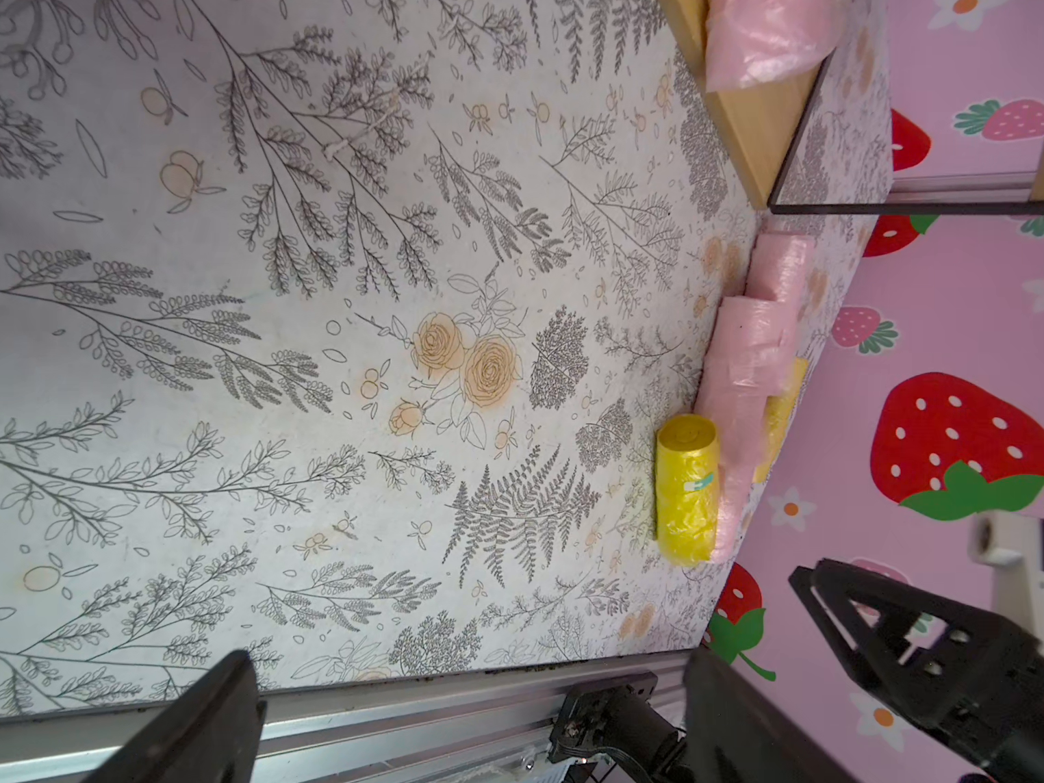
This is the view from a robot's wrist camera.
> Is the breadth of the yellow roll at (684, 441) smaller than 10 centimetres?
yes
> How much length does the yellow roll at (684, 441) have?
Best guess, 13.5 centimetres.
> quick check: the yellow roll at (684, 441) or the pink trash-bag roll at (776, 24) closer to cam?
The pink trash-bag roll is closer.
